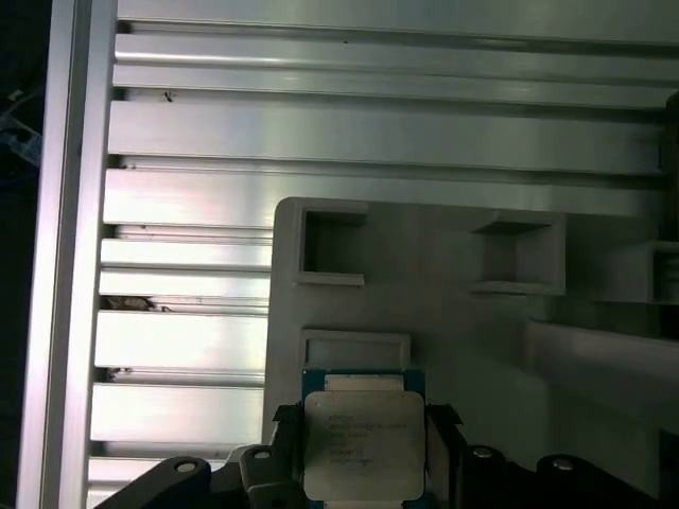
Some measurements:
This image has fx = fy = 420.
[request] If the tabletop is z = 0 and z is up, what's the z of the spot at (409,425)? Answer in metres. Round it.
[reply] It's 0.09 m up.
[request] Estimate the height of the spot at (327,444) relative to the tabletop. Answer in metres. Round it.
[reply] It's 0.09 m up.
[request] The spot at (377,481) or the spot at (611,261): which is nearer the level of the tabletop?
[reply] It's the spot at (611,261).
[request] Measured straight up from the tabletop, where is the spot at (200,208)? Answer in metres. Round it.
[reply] It's 0.00 m up.
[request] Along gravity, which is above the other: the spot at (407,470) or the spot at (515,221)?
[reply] The spot at (407,470) is higher.
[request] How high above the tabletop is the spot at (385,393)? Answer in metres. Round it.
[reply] Its height is 0.09 m.
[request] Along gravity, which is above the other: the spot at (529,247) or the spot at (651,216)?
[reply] The spot at (529,247) is higher.
